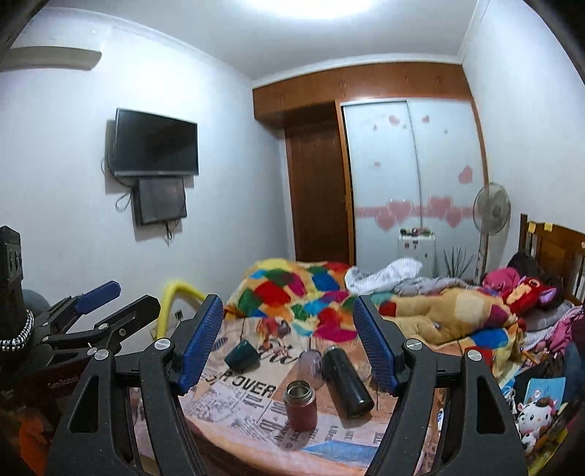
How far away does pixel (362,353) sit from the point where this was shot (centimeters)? approx. 64.5 cm
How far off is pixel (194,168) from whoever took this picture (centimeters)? approx. 158.6 cm
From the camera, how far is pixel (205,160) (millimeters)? approx. 1795 mm
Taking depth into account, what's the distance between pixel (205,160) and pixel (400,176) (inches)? approx. 73.3 in
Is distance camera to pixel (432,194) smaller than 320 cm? yes
